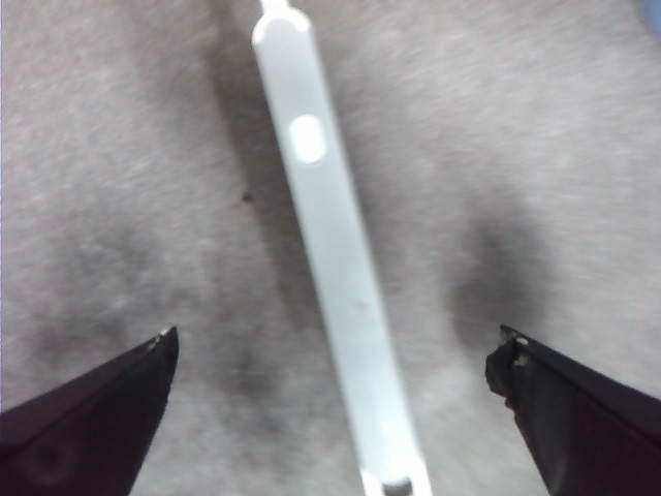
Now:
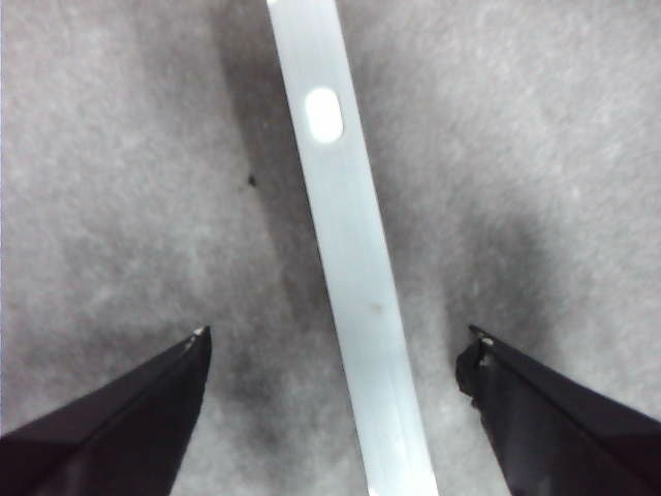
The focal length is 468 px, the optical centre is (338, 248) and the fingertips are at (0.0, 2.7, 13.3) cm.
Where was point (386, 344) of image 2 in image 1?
[372, 337]
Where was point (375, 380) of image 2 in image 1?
[364, 368]
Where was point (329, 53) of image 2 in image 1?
[310, 85]
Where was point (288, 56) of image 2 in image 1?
[273, 87]
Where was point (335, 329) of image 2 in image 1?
[323, 326]
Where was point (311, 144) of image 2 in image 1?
[296, 164]
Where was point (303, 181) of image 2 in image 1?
[289, 196]
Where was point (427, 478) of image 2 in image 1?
[412, 454]
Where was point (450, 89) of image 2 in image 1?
[417, 111]
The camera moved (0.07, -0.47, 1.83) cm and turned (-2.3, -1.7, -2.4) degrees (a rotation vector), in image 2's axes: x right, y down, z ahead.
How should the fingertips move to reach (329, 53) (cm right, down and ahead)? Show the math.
In image 1: (310, 85)
Lens distortion: small
Corrected for the turn = (310, 85) rotated by (2.3, 1.7, 2.4) degrees = (331, 63)
Shift in y = 63 - 53 = 10 px
Pixels from centre = 63 - 248 = -185 px
Depth = (focal length * move down - pixels from centre * move ahead) / shift = (468 * (-0.47) - (-185) * 1.83) / 10 = (-219.96 - (-338.55)) / 10 = 118.59 / 10 = 11.9 cm
Right of the camera = (x - centre x) * depth / focal length = (329 - 338) * 11.9 / 468 = -0.2 cm
Down from the camera = (y - centre y) * depth / focal length = (53 - 248) * 11.9 / 468 = -5.0 cm
Offset = (right, down, depth) - fingertips = (-0.2, -5.0, 11.9) - (0.0, 2.7, 13.3) = (-0.2, -7.7, -1.4) cm
Would the fingertips close on that exact spot? no
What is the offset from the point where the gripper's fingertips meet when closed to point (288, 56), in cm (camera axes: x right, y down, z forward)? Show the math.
In image 1: (273, 87)
Lens distortion: small
Corrected for the turn = (273, 87) rotated by (2.3, 1.7, 2.4) degrees = (293, 64)
Shift in y = 64 - 56 = 8 px, too small to triangulate
Depth by eye ~ 12.5 cm
Right of the camera = (x - centre x) * depth / focal length = (288 - 338) * 12.5 / 468 = -1.3 cm
Down from the camera = (y - centre y) * depth / focal length = (56 - 248) * 12.5 / 468 = -5.1 cm
Offset = (right, down, depth) - fingertips = (-1.3, -5.1, 12.5) - (0.0, 2.7, 13.3) = (-1.3, -7.8, -0.8) cm
Would the fingertips close on that exact spot? no
